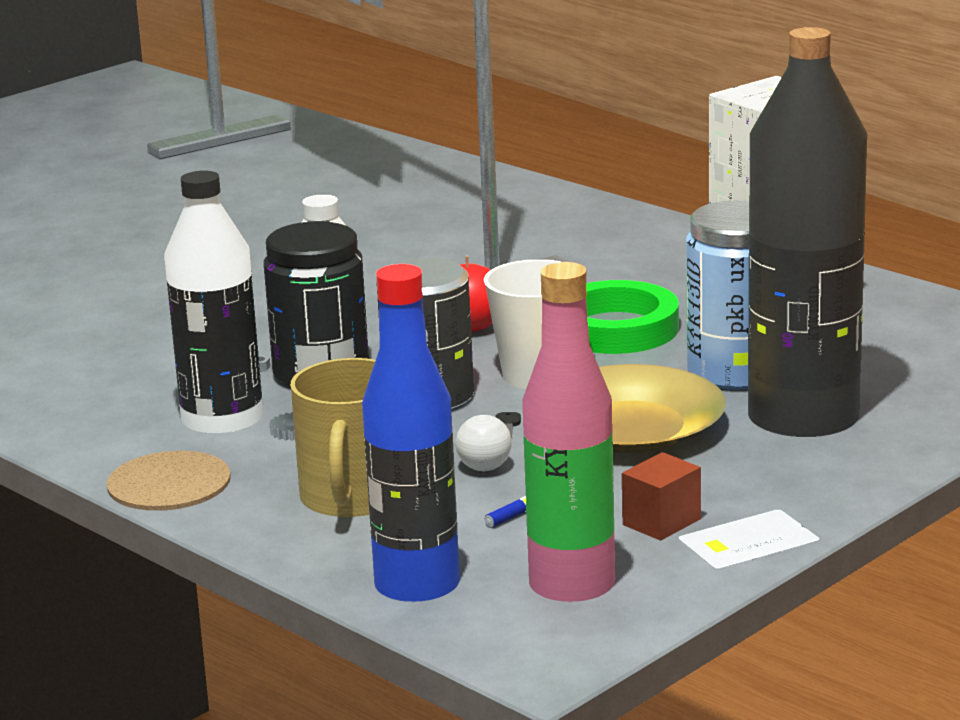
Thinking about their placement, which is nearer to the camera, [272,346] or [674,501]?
[674,501]

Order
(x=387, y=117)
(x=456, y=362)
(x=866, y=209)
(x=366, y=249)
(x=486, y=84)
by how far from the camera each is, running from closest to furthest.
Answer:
(x=456, y=362) → (x=486, y=84) → (x=366, y=249) → (x=866, y=209) → (x=387, y=117)

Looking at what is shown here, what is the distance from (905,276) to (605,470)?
2.094 ft

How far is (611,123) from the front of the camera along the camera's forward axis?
18.301 feet

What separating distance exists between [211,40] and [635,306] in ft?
2.242

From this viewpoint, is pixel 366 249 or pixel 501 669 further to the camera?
pixel 366 249

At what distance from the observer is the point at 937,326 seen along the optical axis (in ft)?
6.503

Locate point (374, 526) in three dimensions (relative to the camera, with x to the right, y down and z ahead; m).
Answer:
(-0.072, 0.114, 1.576)

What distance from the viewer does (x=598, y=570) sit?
1.571 meters

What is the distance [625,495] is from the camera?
5.448 ft

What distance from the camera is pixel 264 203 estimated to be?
7.678 ft

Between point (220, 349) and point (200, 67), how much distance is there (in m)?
4.450

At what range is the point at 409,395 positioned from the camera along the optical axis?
60.09 inches

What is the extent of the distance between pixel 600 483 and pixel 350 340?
0.412 meters

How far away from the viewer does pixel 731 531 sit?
1655 mm

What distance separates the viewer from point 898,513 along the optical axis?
1.676m

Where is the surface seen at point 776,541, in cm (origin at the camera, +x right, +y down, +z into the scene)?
(21.1, 12.9, 163.9)

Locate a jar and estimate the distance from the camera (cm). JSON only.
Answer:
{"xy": [314, 296], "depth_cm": 187.1}
